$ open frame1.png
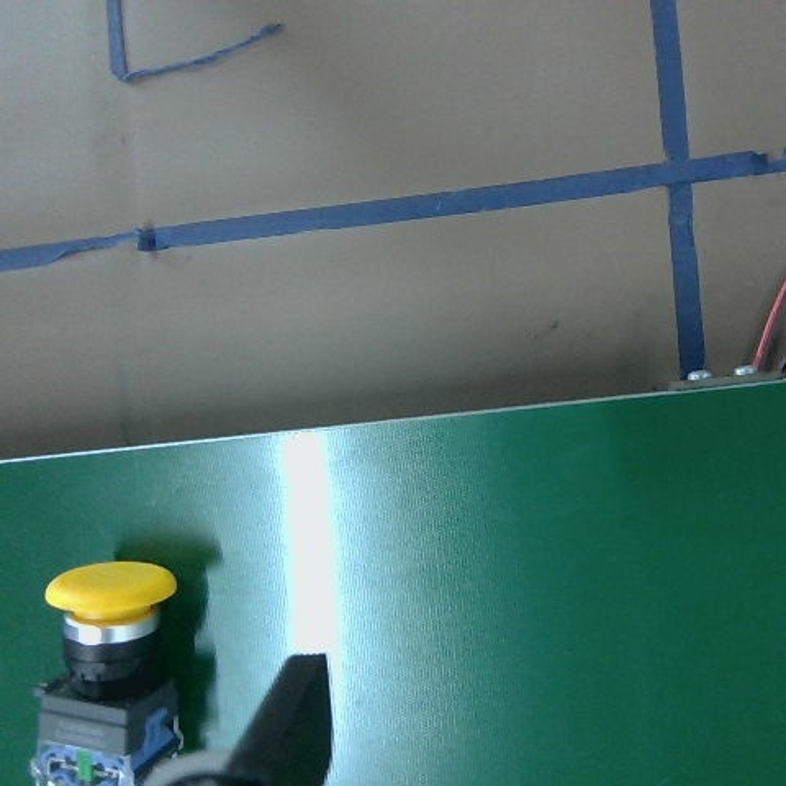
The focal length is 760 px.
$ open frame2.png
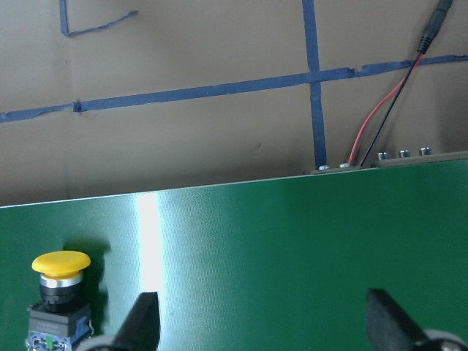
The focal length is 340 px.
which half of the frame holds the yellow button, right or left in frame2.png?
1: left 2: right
1
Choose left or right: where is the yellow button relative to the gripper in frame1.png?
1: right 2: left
2
